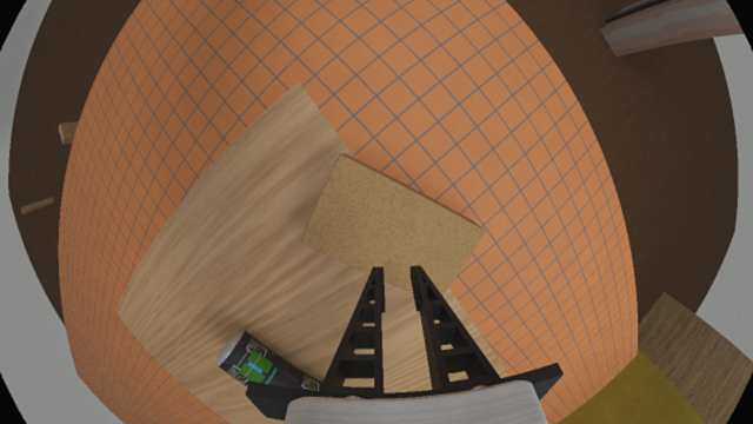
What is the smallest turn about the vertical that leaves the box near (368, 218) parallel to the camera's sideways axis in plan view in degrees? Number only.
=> 27
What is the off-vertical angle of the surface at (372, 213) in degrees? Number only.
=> 90
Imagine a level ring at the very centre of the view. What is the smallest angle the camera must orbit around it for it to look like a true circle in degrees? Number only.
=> 15
